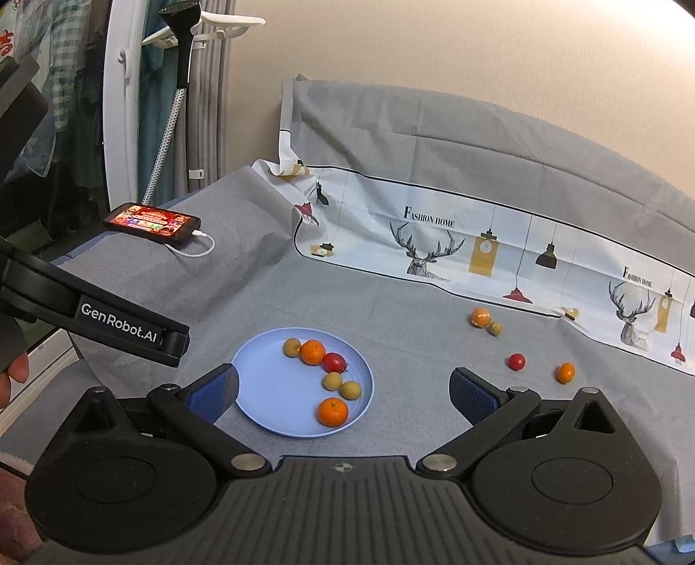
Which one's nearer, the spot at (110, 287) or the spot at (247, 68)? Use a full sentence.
Measured from the camera, the closer of the spot at (110, 287) and the spot at (247, 68) is the spot at (110, 287).
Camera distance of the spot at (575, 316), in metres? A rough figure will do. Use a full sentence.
The z-distance from the camera to the spot at (575, 316) is 0.61 m.
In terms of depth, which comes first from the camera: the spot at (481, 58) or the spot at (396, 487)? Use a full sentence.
Of the spot at (481, 58) and the spot at (396, 487), the lower depth value goes to the spot at (396, 487).
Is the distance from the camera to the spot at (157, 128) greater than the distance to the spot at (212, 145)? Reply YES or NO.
NO
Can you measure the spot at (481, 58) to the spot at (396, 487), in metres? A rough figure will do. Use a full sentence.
The real-world distance between the spot at (481, 58) and the spot at (396, 487) is approximately 0.99 m.
